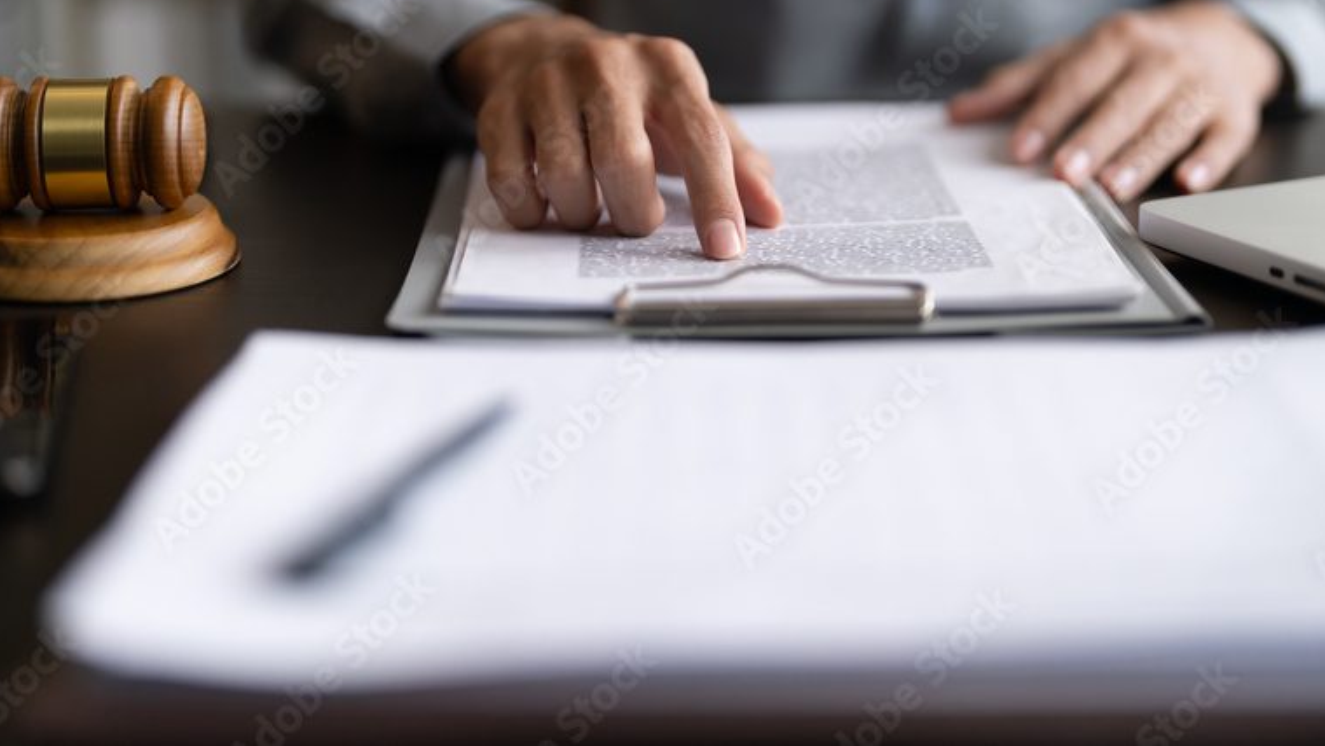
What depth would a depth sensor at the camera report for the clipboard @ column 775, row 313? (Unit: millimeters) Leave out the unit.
520
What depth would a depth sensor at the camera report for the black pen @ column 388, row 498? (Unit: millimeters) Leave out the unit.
402
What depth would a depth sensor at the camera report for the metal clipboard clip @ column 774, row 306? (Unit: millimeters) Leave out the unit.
519
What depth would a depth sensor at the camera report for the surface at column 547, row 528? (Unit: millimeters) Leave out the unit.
392
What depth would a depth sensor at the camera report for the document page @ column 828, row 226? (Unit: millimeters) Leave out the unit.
602
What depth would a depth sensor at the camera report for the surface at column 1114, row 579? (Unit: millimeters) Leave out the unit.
371
